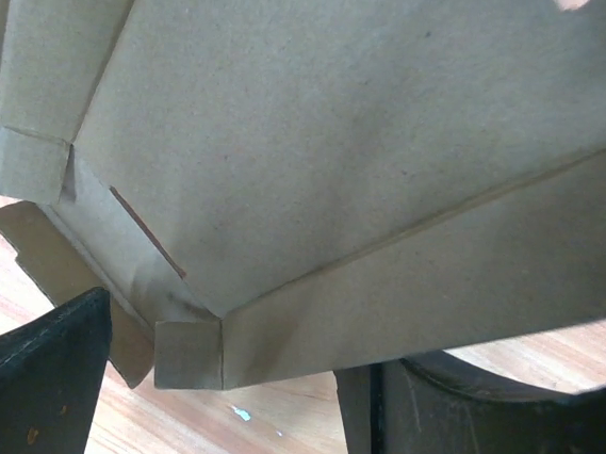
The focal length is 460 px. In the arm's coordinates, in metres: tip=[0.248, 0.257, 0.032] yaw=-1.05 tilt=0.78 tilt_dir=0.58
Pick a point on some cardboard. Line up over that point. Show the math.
Cardboard: pixel (351, 178)
Going straight down, the gripper lands at: (217, 299)
Offset right in the picture ≈ 0.033 m
Offset up in the picture ≈ 0.036 m
Picture right, in the arm's axes = (cos(yaw), sin(yaw)) = (cos(-1.05), sin(-1.05)) = (0.498, -0.867)
Picture up, in the arm's axes = (-sin(yaw), cos(yaw)) = (0.867, 0.498)
Move = offset right × picture right + offset up × picture up = 0.033 × (0.498, -0.867) + 0.036 × (0.867, 0.498) = (0.048, -0.011) m
Target = tip + move = (0.248, 0.257) + (0.048, -0.011) = (0.296, 0.246) m
Distance to move = √(0.048² + (-0.011)²) = 0.049 m
Lined up before the move (within 0.02 m)? 0.049 ≥ 0.02, so no
